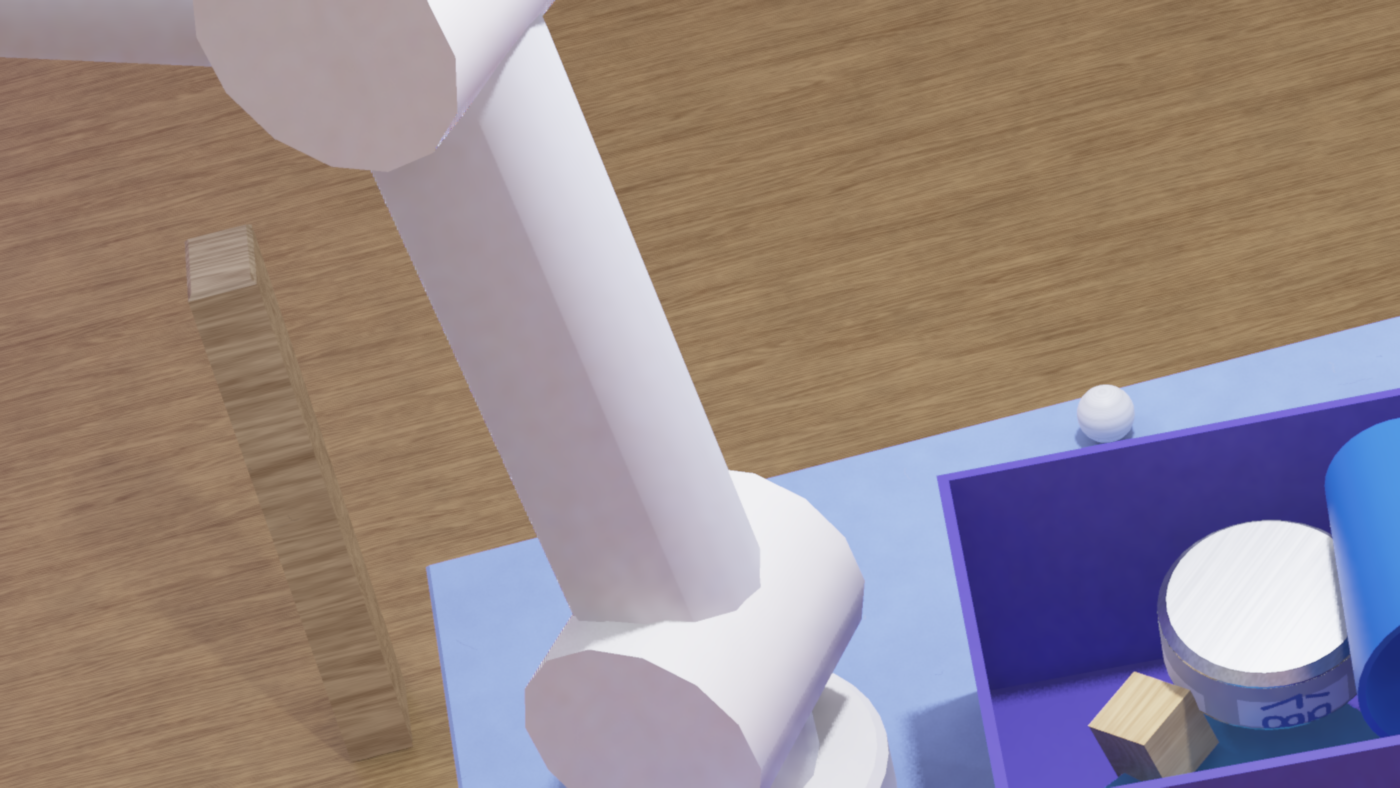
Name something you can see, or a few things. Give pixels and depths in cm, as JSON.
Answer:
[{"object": "can", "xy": [1258, 626], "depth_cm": 127.6}, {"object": "ball", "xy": [1105, 413], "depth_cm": 150.5}]

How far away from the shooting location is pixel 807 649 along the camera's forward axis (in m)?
1.290

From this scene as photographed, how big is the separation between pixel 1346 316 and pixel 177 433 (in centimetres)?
116.5

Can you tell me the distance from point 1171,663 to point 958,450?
268 mm

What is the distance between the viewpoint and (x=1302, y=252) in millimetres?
3188

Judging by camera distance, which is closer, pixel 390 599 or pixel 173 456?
pixel 390 599

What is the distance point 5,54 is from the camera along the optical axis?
1.284 m

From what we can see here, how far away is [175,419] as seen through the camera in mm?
3334

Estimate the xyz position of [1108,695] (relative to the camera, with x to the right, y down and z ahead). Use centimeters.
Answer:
(17.3, 12.7, 138.4)

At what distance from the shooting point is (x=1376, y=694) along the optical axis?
1.229m

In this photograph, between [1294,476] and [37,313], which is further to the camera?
[37,313]

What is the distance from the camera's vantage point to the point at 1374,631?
1194 millimetres

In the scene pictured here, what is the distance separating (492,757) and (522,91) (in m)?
0.392

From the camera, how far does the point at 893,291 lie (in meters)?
3.268

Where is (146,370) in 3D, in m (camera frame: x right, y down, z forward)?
(-0.577, -0.024, 3.415)

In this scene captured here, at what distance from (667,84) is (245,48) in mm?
2556

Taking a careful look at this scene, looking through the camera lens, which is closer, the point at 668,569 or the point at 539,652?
the point at 668,569

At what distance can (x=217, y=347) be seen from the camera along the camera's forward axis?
8.506 feet
